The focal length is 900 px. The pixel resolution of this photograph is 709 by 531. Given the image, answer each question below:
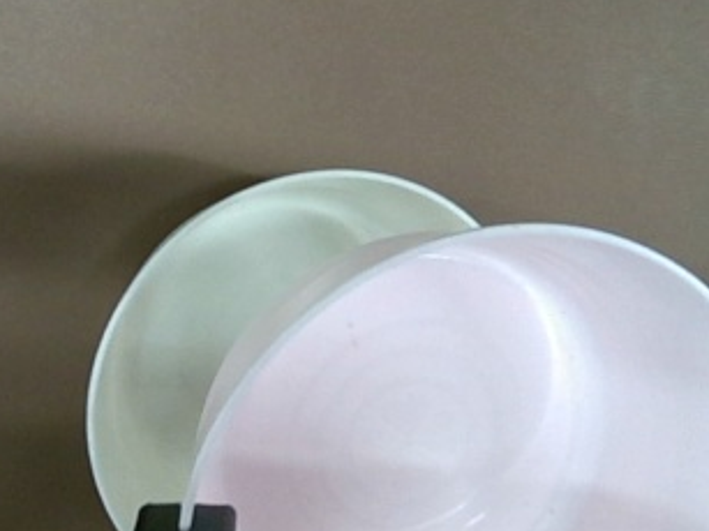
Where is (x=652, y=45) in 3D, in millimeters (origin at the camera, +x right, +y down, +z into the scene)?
(93, -70, 293)

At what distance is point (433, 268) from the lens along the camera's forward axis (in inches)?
7.79

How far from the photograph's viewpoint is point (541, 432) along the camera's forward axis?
211 mm

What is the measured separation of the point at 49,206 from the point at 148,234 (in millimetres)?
29

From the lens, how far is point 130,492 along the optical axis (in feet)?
0.806

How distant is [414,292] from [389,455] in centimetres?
3.8

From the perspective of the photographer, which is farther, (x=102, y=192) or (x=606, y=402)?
(x=102, y=192)

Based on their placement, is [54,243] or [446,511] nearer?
[446,511]

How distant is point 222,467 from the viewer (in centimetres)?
19.4

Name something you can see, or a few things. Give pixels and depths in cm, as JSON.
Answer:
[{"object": "white bowl", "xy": [190, 335], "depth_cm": 25.4}]

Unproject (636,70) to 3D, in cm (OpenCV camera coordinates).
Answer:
(8.8, -6.2, 29.3)

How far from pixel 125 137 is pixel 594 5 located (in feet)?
0.490

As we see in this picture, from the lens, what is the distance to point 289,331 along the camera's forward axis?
5.94 inches

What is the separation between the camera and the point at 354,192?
0.846ft

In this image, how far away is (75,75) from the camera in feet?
0.752

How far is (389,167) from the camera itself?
26.9 cm

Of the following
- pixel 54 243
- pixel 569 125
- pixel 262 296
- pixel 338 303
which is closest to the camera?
pixel 338 303

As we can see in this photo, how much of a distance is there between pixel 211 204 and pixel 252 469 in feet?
0.276
